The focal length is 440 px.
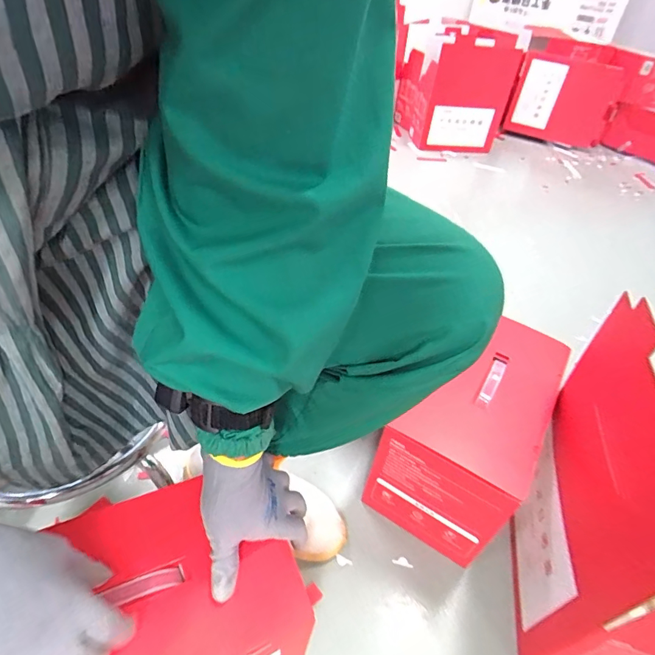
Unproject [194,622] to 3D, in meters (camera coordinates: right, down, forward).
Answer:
(-0.113, 0.251, 0.375)

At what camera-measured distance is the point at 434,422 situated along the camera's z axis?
0.556 metres

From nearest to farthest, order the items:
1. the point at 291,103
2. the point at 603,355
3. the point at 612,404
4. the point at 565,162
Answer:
1. the point at 291,103
2. the point at 612,404
3. the point at 603,355
4. the point at 565,162

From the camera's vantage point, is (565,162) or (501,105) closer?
(565,162)

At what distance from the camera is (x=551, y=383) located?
0.634m

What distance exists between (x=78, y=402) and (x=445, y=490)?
1.401ft

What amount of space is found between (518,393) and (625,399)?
0.161 metres

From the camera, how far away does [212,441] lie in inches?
13.70

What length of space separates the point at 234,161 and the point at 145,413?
0.372 metres

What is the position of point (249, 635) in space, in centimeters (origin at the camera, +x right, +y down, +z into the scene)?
(-6.5, 25.9, 37.2)

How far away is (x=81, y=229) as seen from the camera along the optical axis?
0.325 meters

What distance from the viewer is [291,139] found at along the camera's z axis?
23.7 cm

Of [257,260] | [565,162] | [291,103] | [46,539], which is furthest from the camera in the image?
[565,162]

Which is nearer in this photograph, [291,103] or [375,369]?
[291,103]

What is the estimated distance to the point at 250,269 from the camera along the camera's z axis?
0.275 m

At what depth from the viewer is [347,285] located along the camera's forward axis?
30.3 centimetres

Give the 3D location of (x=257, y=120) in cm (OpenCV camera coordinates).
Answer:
(-3.5, -10.4, 22.1)

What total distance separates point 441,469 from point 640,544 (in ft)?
0.653

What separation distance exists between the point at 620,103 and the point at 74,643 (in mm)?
2270

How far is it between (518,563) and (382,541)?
0.184 m

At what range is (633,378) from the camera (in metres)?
0.446

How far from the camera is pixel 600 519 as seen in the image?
46.3cm

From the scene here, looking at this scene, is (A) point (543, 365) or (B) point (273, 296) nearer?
(B) point (273, 296)
